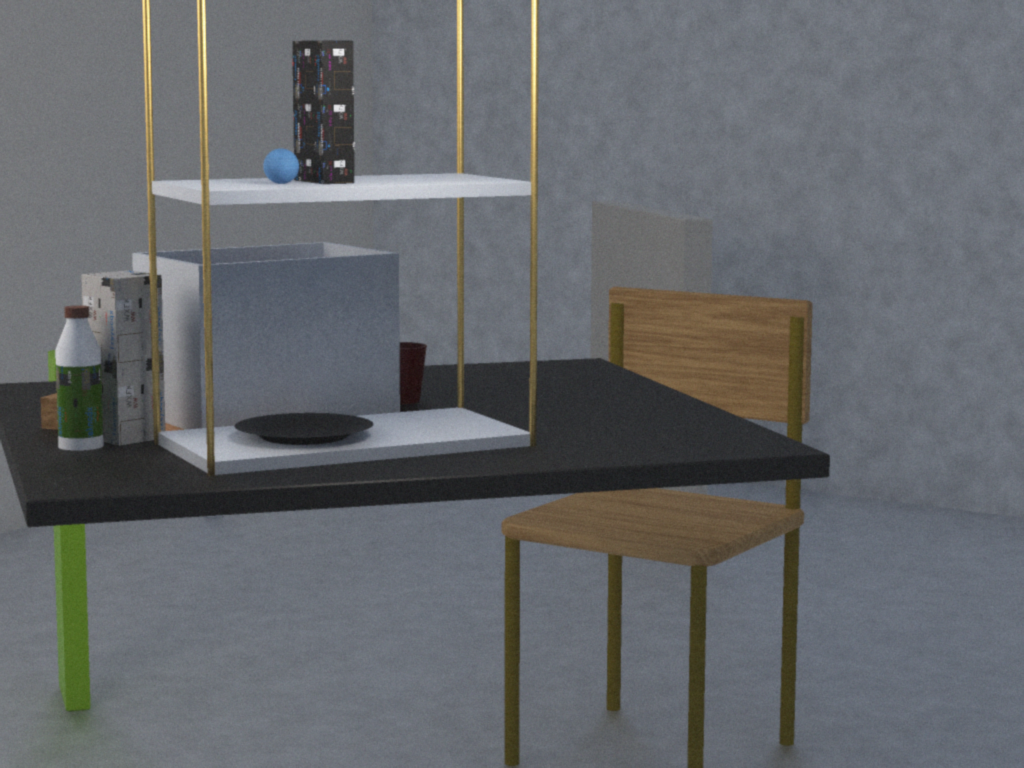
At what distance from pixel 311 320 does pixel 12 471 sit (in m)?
0.449

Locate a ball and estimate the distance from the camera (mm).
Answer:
[281, 166], 2438 mm

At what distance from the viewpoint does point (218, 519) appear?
226.21 inches

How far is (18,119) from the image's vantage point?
549.0 centimetres

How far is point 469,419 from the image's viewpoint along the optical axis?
2.662 meters

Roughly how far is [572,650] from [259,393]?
77.29 inches

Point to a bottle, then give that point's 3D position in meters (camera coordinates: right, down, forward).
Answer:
[79, 383], at (-0.534, -0.001, 2.514)

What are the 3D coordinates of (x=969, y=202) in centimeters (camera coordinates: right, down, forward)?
(129.4, -51.3, 575.8)

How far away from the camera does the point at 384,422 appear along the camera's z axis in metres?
2.638

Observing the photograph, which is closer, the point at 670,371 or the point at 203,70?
the point at 203,70

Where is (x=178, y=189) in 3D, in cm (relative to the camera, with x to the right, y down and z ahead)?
(-39.6, -23.1, 241.8)

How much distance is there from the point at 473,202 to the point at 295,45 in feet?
13.676

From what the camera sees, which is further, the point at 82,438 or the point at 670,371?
the point at 670,371

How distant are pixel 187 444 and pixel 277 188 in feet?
1.122

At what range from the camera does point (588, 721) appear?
4009 mm

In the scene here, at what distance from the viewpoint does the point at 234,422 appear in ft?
8.708

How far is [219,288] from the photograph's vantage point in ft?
8.583

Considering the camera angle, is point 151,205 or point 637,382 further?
point 637,382

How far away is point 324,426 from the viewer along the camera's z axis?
101.58 inches
